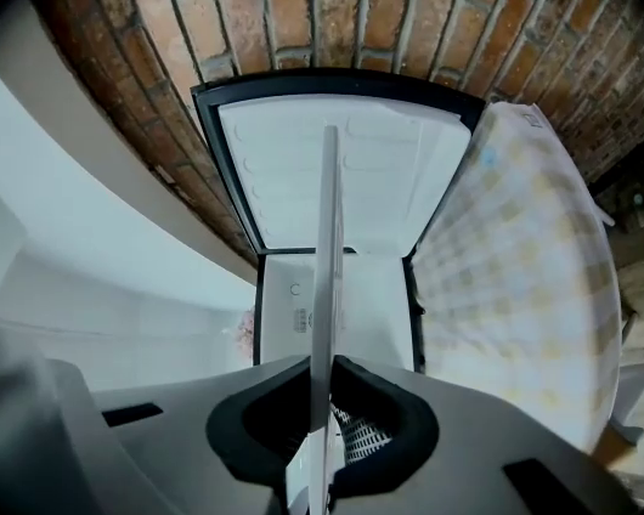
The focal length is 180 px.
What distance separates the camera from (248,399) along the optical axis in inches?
2.08

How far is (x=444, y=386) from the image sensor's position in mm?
58

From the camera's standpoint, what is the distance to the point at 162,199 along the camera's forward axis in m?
0.309

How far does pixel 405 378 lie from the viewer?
0.228ft

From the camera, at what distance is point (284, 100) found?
0.150 metres

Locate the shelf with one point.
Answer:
[329, 265]

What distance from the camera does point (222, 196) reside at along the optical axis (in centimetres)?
37.6

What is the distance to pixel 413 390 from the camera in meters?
0.059
